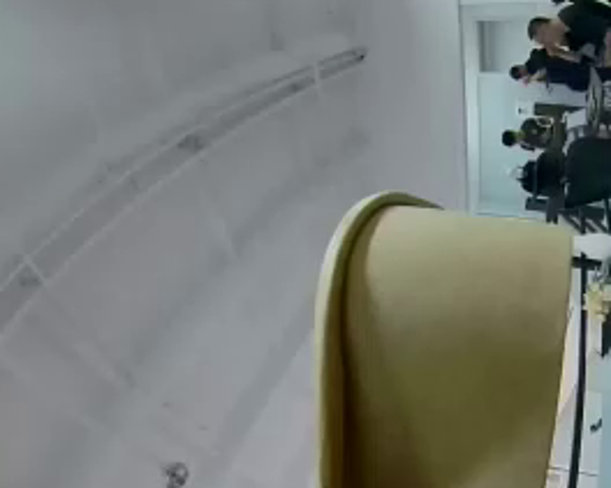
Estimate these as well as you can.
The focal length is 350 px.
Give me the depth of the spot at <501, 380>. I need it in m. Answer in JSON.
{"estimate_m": 0.06}
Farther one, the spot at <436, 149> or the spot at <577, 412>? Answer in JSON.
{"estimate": "spot at <436, 149>"}
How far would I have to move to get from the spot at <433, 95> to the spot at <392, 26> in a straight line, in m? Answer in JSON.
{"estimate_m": 1.04}
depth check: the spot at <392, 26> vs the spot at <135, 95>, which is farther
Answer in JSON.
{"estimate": "spot at <392, 26>"}
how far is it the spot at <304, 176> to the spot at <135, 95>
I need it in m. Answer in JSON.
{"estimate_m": 2.21}
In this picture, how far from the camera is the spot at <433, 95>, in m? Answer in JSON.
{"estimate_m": 4.43}
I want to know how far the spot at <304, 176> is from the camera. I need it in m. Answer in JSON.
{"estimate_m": 4.41}
